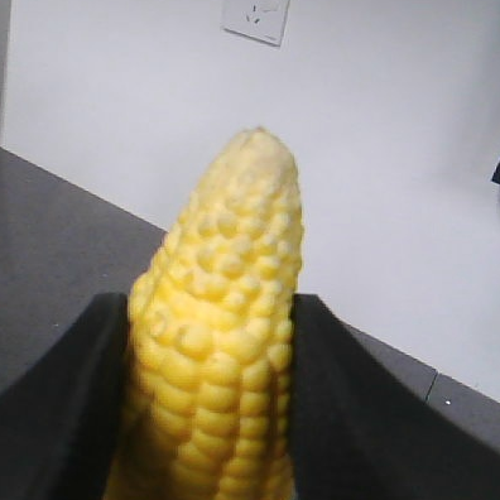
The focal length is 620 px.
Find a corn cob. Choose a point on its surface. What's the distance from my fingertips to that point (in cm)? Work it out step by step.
Where the fingertips would meet: pixel (211, 342), depth ≈ 12.0 cm
Corn cob: pixel (207, 380), depth ≈ 9.2 cm
Ahead = object depth − fingertip depth = 9.2 − 12.0 = -2.8 cm
Right of the fingertips ≈ -0.1 cm
Down from the fingertips ≈ -0.2 cm
Distance = √(ahead² + right² + down²) = √((-2.8)² + (-0.1)² + (-0.2)²) = 2.8 cm
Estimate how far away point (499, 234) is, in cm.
75.0
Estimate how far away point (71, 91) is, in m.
1.045
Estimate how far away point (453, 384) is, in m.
0.845
